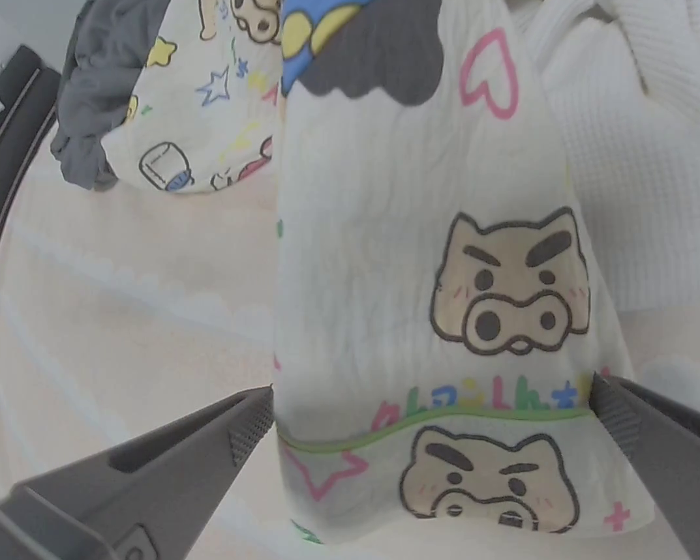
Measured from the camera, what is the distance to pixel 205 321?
152mm

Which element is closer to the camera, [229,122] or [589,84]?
[589,84]

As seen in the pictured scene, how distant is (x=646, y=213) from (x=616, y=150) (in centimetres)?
2.2

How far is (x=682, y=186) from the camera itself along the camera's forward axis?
66 millimetres

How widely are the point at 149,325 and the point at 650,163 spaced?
0.733ft

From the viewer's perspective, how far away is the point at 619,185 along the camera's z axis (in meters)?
0.077

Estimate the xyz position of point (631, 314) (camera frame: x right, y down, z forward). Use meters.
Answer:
(0.084, 0.014, 0.082)

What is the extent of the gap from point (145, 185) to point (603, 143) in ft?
0.700

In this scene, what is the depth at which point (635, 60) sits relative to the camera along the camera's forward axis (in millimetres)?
69

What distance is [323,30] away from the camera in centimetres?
6.0

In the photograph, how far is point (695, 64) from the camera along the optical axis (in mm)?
56

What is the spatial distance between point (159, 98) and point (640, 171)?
0.224 meters

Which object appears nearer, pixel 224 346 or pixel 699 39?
pixel 699 39

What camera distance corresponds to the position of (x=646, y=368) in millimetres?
77

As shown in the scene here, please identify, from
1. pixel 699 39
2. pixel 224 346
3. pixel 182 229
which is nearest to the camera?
pixel 699 39

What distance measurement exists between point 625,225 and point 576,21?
8.3 cm

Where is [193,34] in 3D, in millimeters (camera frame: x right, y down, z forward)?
(-102, -140, 166)

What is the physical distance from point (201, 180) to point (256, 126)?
4.3 cm

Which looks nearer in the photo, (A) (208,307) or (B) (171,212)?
(A) (208,307)

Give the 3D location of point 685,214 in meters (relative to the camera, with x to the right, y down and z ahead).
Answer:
(0.098, -0.016, 0.067)

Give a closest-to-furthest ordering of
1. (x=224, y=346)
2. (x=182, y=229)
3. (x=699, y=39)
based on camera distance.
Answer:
1. (x=699, y=39)
2. (x=224, y=346)
3. (x=182, y=229)

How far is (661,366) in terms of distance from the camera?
7.4 centimetres

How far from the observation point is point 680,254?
7.0 centimetres
